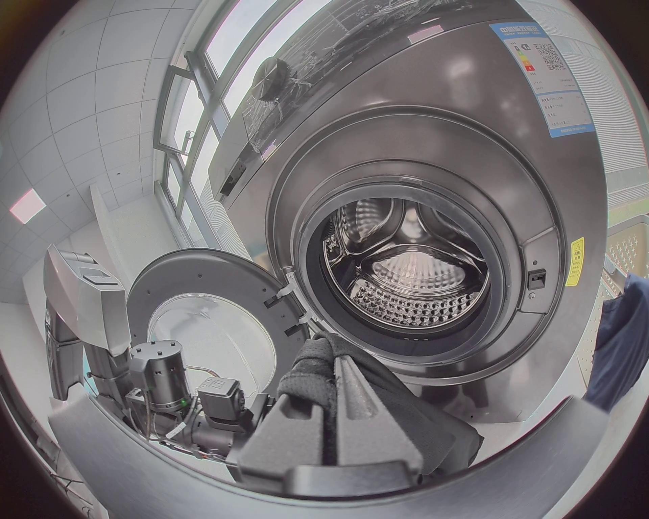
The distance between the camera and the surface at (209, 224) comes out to two hundred nineteen centimetres.
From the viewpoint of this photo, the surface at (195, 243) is two hundred seventy-one centimetres away.
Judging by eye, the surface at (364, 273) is sixty-one centimetres from the camera.
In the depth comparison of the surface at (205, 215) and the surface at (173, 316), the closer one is the surface at (173, 316).
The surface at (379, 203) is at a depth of forty-six centimetres.
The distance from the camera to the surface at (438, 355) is twenty-four centimetres.
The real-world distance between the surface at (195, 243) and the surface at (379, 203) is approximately three hundred thirty-four centimetres.
